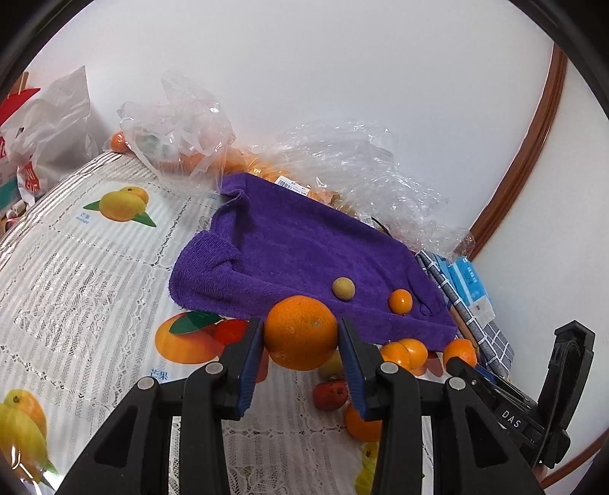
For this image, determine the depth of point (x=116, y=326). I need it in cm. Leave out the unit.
11.5

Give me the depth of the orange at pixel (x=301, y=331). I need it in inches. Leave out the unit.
4.2

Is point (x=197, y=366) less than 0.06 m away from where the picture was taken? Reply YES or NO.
NO

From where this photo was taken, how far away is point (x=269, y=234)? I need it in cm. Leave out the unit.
27.9

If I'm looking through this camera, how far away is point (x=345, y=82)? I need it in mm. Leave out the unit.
351

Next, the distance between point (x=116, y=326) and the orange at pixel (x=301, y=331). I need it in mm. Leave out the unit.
123

